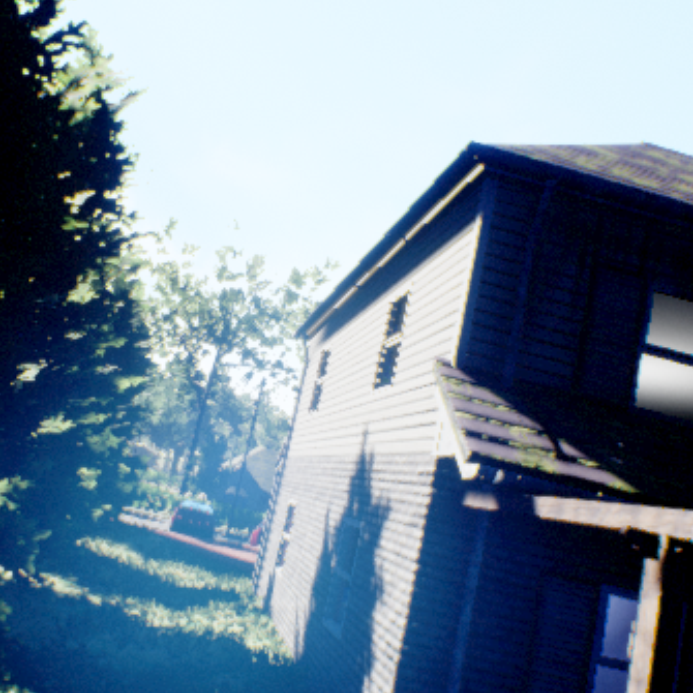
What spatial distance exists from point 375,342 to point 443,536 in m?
4.45

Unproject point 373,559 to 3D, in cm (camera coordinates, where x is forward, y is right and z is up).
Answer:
(834, 29, -271)

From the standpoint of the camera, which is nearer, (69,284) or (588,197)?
(588,197)

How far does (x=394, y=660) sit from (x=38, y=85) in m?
8.23

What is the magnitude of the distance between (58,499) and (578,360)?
10740mm

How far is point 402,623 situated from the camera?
6964mm

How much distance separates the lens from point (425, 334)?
876cm

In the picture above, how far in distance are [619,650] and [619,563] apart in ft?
25.3

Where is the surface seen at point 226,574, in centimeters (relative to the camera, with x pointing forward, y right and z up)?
(1758, -335, -628)

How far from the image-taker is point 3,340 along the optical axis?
12.7 meters

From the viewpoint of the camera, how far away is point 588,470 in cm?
648

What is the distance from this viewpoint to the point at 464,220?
8471 millimetres

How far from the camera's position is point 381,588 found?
25.6ft

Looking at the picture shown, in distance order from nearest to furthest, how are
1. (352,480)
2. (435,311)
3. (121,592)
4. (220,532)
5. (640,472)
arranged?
(640,472)
(435,311)
(352,480)
(121,592)
(220,532)

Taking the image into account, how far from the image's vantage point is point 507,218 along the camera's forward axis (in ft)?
26.3

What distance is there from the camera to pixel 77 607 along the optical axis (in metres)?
12.8

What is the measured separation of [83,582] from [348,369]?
8358mm

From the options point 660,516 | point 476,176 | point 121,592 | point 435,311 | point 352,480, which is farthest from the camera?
point 121,592

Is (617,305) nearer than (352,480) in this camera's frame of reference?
Yes

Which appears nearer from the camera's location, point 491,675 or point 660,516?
point 660,516

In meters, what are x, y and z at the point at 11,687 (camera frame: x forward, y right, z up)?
(8.53, -4.72, -4.82)

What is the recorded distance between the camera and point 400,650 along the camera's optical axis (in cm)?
685

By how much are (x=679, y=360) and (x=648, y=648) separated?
495cm
